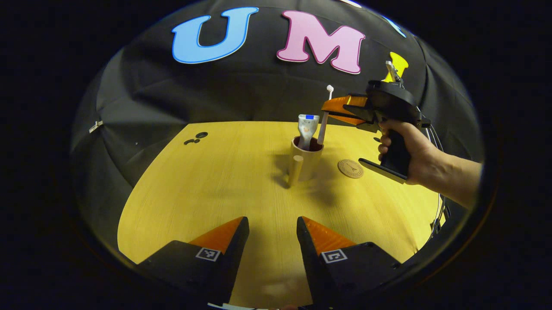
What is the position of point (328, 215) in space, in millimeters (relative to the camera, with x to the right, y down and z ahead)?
(122, 150, 271)

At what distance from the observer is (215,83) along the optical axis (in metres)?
0.422

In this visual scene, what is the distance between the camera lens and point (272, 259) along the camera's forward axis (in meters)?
0.181

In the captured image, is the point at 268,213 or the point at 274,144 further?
the point at 274,144

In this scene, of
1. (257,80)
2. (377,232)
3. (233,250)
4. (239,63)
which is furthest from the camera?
(257,80)

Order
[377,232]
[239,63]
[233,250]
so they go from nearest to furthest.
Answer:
[233,250] < [377,232] < [239,63]

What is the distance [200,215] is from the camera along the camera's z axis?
24.6cm

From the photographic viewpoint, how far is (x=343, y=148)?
1.622 ft

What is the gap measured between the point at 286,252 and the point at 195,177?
12.13 inches

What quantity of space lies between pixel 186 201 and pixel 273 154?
0.980ft

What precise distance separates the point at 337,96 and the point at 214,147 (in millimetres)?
563

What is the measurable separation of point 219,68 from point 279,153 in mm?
420

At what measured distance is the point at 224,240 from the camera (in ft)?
0.298

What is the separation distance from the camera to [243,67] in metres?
0.387

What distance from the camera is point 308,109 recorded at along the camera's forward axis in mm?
569

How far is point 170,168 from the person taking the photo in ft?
1.145

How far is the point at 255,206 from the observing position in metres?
0.284

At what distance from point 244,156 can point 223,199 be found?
0.180m

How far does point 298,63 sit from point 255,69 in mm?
159

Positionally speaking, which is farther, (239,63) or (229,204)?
(239,63)

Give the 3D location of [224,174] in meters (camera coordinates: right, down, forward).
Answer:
(-0.136, 0.051, 0.357)

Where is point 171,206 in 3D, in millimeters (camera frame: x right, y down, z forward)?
(-252, 136, 246)

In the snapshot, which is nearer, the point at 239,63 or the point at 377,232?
the point at 377,232
